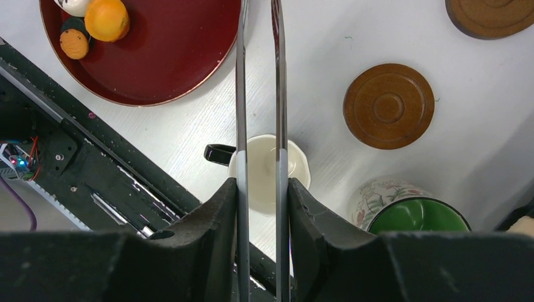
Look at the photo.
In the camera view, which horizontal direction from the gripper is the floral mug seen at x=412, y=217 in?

right

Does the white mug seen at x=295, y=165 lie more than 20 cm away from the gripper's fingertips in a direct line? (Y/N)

N

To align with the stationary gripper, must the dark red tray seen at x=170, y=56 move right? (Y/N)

Y

